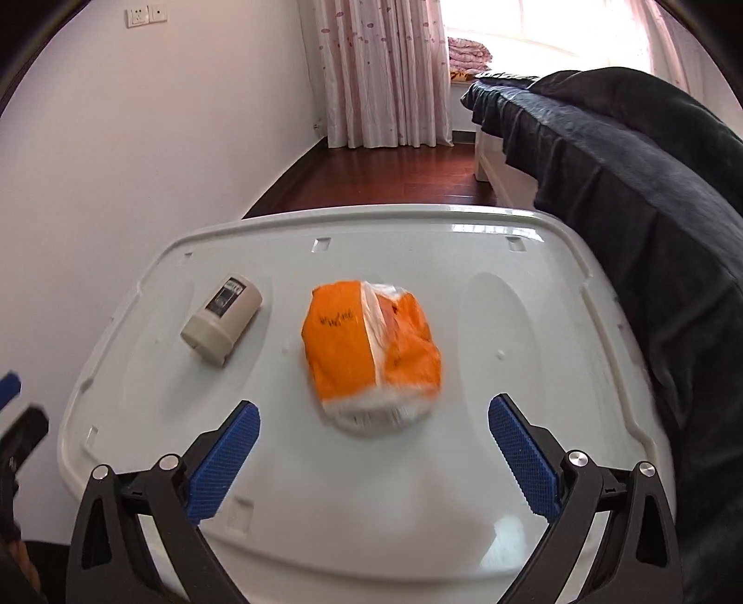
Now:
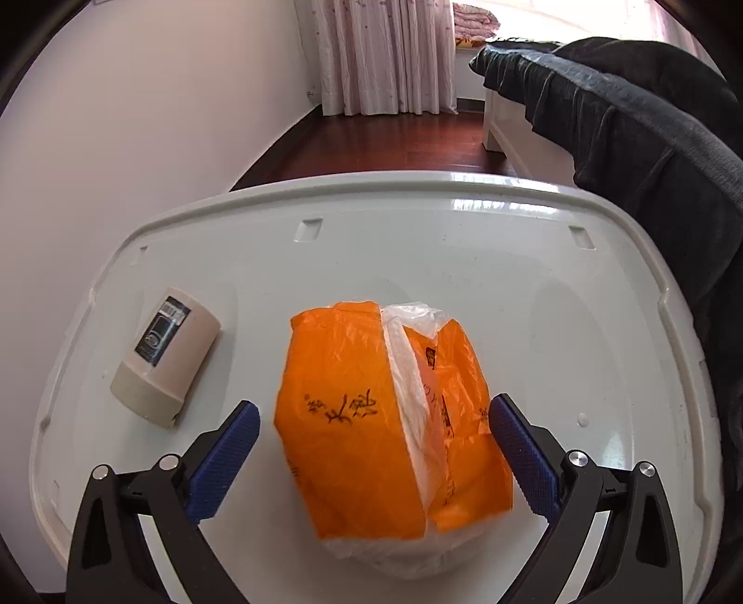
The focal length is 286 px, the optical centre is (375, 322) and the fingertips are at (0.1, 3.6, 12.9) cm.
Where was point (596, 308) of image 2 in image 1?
[518, 289]
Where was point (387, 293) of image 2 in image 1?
[369, 278]
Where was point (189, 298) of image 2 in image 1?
[245, 279]
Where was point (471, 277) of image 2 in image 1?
[426, 271]
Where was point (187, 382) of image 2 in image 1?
[238, 333]
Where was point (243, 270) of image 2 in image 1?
[275, 269]
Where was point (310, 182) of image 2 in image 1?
[320, 212]
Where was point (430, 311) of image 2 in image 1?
[394, 288]
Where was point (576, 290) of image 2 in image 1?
[503, 278]
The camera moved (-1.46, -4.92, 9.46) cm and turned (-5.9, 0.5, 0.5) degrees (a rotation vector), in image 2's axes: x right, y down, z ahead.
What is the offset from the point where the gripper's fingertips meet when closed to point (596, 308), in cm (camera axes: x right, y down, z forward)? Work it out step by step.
In image 1: (518, 289)
Lens distortion: too large to triangulate
Depth by eye: about 15.0 cm
Right of the camera: about 14.8 cm
Down from the camera: about -0.9 cm
From the fingertips = (right, down, depth) - fingertips = (14.8, -0.9, 15.0) - (0.1, 3.6, 12.9) = (14.7, -4.5, 2.1) cm
Between the fingers? no
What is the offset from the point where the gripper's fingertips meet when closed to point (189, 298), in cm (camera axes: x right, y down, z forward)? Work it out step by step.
In image 1: (245, 279)
Lens distortion: too large to triangulate
Depth by eye: about 14.1 cm
Right of the camera: about -10.9 cm
Down from the camera: about -1.4 cm
From the fingertips = (right, down, depth) - fingertips = (-10.9, -1.4, 14.1) - (0.1, 3.6, 12.9) = (-11.0, -5.0, 1.2) cm
Between the fingers? no
